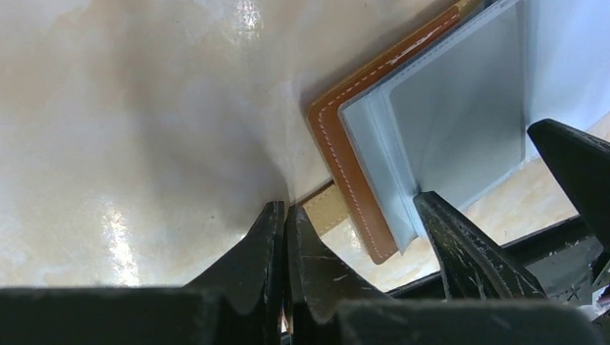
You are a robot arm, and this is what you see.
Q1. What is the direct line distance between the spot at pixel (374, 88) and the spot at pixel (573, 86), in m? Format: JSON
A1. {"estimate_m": 0.102}

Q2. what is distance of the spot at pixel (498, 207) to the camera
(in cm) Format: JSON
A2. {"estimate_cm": 23.2}

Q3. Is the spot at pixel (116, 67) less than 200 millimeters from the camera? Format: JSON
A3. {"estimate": true}

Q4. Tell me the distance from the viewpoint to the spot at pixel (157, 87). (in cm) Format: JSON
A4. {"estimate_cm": 10.5}

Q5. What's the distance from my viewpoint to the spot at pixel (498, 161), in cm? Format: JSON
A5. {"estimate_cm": 18.5}

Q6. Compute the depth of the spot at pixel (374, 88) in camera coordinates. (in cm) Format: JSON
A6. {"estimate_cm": 13.2}

